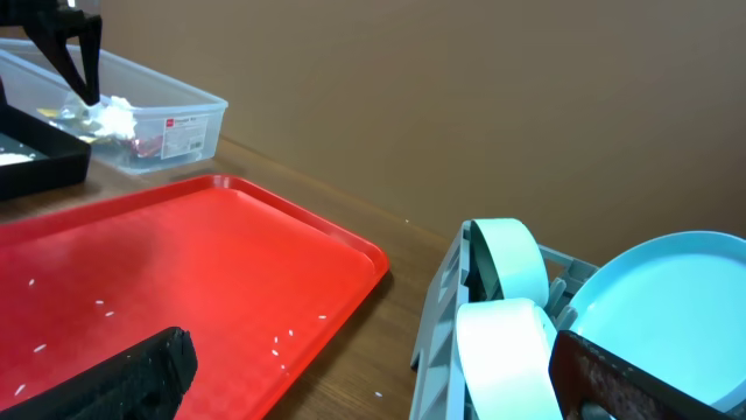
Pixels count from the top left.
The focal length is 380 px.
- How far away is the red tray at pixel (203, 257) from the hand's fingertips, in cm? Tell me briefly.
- Around 35.6 cm, I'd say.
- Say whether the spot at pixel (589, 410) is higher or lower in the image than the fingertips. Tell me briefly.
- The spot at pixel (589, 410) is lower in the image.
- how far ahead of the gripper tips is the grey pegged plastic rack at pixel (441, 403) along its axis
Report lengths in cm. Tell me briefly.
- 8.2 cm more.
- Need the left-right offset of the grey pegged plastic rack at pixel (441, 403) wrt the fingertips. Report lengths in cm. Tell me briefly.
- Close to 4.2 cm to the right.
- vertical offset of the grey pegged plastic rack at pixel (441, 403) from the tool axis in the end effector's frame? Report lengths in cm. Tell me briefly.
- You'd move 12.4 cm down.
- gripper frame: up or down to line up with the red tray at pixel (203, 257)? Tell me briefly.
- Shift down.
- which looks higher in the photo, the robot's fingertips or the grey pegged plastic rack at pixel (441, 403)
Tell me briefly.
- In the photo, the robot's fingertips appear higher than the grey pegged plastic rack at pixel (441, 403).
